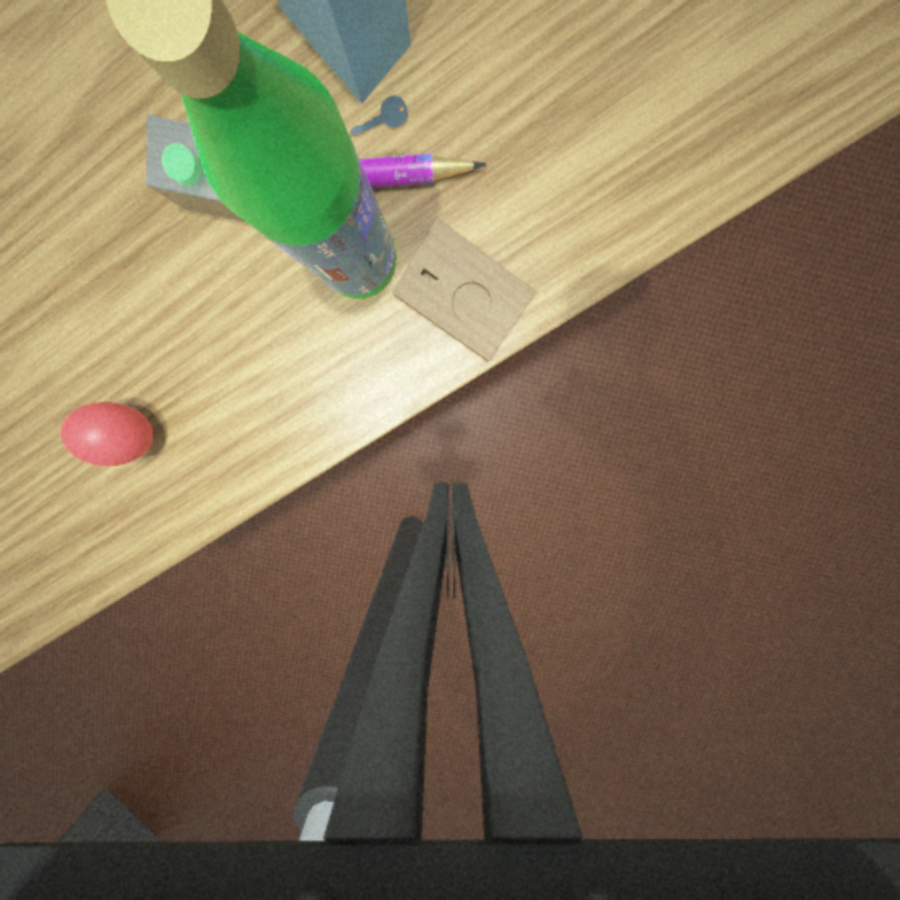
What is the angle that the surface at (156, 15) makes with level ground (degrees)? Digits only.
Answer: 0
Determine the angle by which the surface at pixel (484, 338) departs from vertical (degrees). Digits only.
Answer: 90
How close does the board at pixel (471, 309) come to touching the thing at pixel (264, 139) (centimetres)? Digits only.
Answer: 1
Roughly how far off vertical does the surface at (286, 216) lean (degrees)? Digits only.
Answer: 29
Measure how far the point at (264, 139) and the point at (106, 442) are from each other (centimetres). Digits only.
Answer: 28
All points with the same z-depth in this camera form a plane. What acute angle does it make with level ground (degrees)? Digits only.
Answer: 12
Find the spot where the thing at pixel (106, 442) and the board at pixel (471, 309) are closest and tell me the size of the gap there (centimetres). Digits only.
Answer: 25
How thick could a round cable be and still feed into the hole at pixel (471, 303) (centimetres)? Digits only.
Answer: 3
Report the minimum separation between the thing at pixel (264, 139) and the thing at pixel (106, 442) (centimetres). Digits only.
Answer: 20
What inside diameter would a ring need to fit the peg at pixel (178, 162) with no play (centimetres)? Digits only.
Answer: 2
